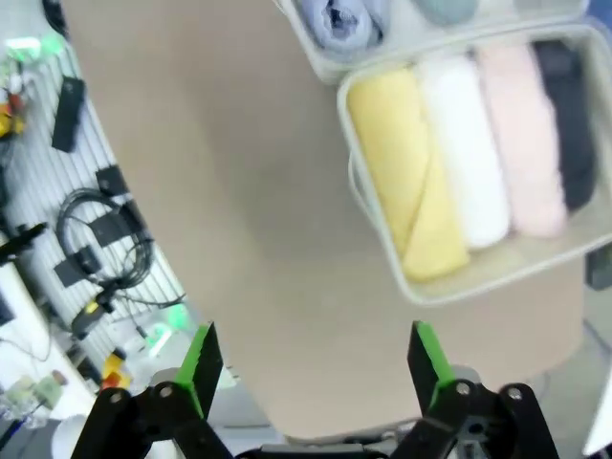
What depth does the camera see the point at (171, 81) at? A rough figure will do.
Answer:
Looks like 38 cm.
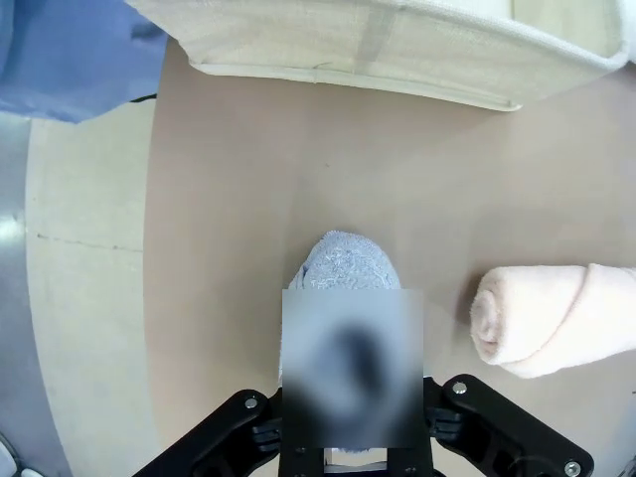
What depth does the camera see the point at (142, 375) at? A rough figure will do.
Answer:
Looks like 126 cm.
